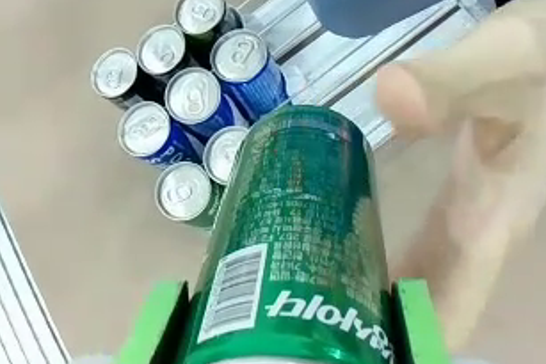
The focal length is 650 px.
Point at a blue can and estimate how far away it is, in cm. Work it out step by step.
Location: (244, 63)
Edge pixels: (227, 87), (271, 58)
Apparent size = sqrt((271 - 227)^2 + (87 - 58)^2) = 53 px
Real size: about 4.8 cm
Depth = focal length * real size / apparent size = 650 * 4.8 / 53 = 58.9 cm
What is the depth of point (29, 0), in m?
0.936
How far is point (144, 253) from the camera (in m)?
0.739
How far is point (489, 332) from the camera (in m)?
0.575
